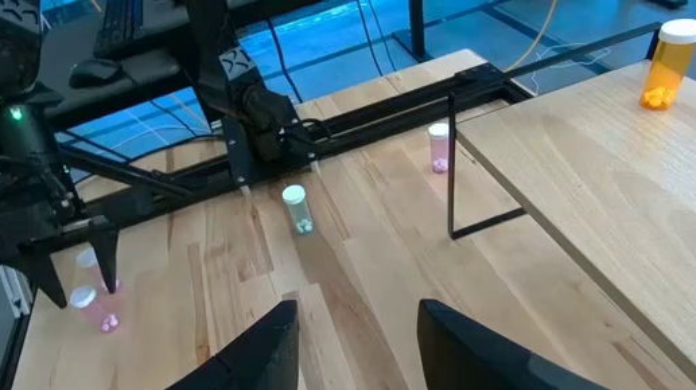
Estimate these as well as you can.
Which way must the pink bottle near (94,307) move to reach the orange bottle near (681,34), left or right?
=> right
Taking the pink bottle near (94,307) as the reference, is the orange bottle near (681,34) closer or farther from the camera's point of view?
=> closer
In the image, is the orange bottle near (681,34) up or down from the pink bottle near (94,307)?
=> up
